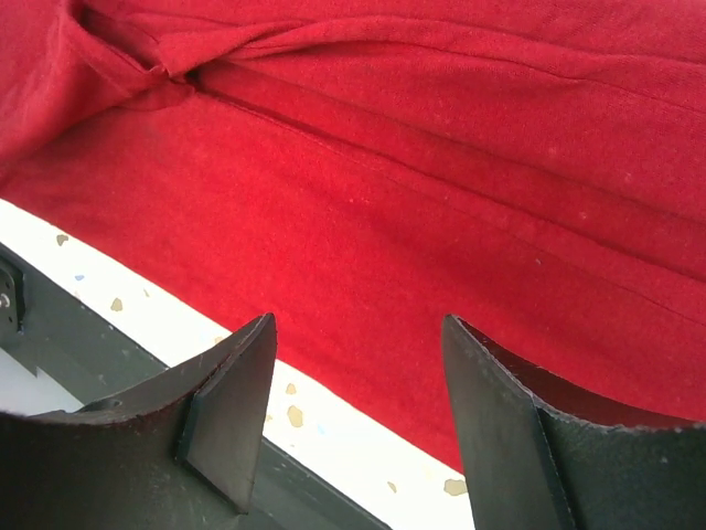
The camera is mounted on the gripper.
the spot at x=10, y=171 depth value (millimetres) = 342
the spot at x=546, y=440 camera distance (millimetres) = 65
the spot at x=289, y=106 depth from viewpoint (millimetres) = 217
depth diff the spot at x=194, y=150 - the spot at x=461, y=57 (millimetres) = 76
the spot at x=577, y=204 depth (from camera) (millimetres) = 173
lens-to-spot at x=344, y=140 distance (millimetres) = 210
